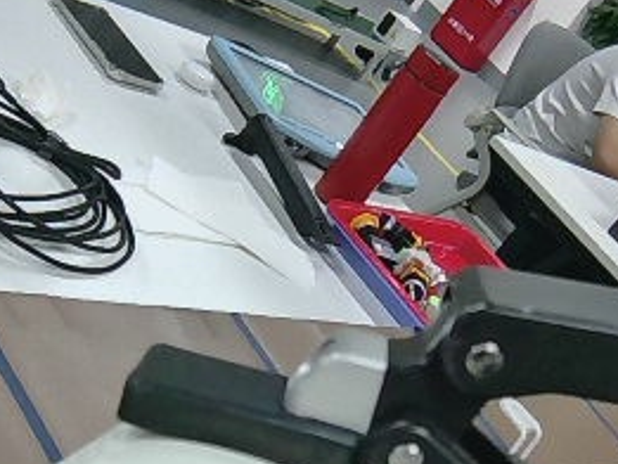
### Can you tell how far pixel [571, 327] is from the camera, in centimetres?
15.7 centimetres

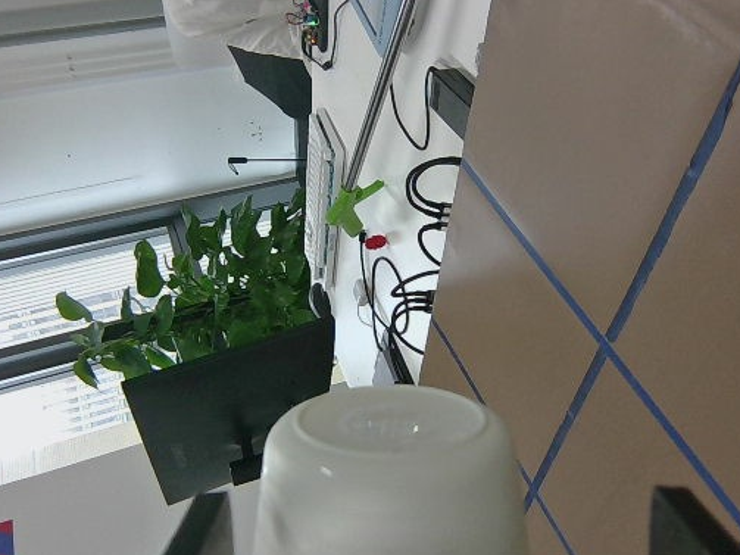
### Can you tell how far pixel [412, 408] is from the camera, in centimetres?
15.6 centimetres

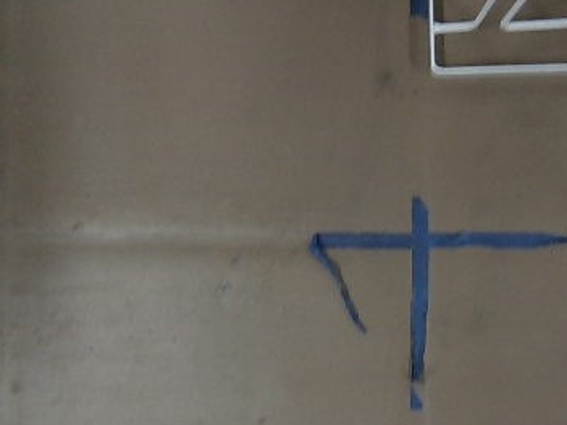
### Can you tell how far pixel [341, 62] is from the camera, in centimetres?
44.9 centimetres

